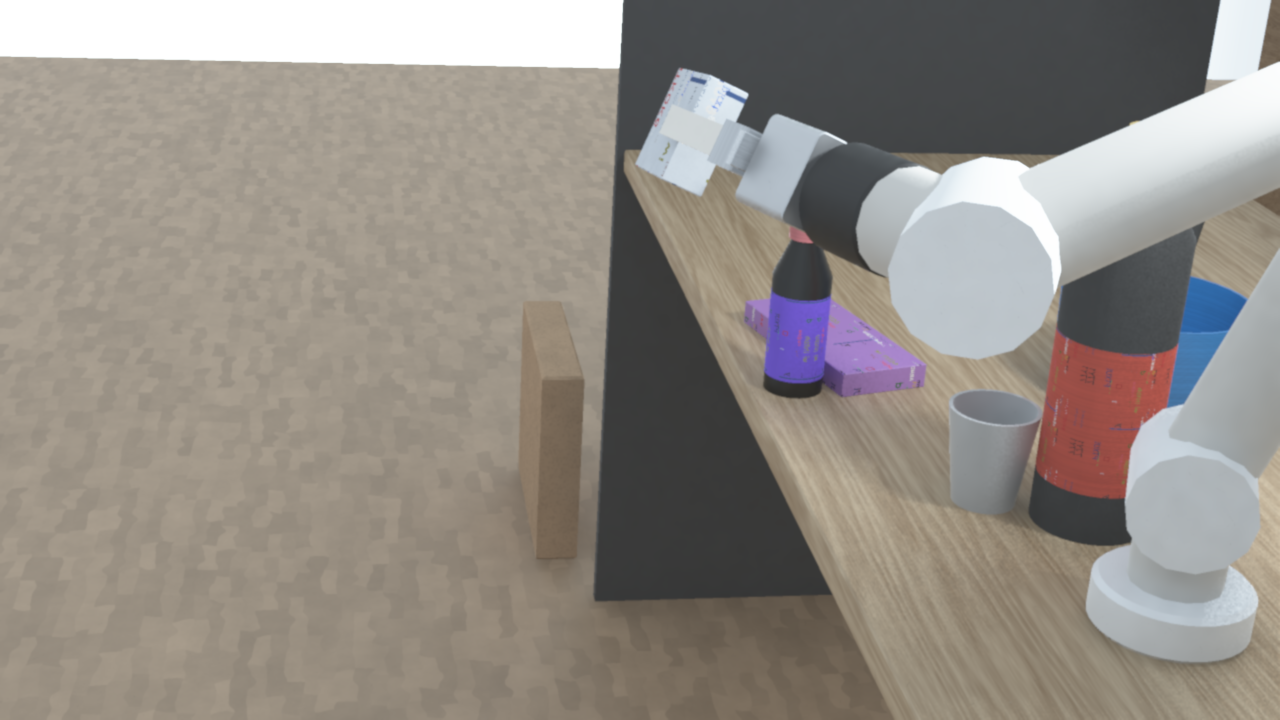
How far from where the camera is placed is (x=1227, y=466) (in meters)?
1.11

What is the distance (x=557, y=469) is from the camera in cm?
258.0

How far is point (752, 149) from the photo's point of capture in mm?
1062

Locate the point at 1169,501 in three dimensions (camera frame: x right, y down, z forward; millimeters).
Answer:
(342, 91, 1129)

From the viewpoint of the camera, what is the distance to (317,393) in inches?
124.65

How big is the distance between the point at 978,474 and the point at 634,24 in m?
1.05

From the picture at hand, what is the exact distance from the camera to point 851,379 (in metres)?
1.54

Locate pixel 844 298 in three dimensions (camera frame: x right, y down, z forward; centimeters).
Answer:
(20.9, -6.3, 179.0)

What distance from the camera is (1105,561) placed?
121.4cm

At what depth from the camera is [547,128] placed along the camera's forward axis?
4.99 meters

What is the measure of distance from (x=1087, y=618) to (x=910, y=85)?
1.22m

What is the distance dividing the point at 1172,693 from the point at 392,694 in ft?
4.43

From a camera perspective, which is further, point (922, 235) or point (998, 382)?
point (998, 382)

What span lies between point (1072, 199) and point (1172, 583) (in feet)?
1.20

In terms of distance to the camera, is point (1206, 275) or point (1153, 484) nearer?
point (1153, 484)

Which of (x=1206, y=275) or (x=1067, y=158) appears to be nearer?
(x=1067, y=158)

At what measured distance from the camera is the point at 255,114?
16.268 ft

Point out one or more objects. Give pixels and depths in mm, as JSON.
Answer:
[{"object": "bottle", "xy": [798, 320], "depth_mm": 1513}]
